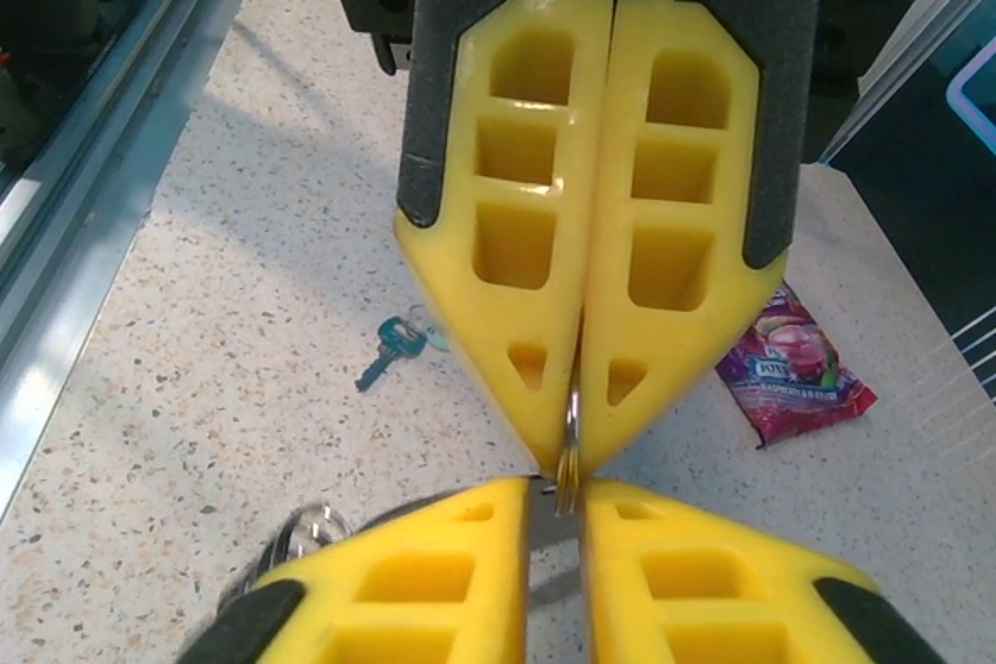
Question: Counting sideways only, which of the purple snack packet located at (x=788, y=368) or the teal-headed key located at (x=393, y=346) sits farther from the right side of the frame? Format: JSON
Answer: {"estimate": "the teal-headed key"}

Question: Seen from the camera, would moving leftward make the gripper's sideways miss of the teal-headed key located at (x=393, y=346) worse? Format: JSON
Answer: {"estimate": "no"}

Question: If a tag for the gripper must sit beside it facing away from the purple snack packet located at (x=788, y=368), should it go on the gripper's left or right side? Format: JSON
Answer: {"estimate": "left"}

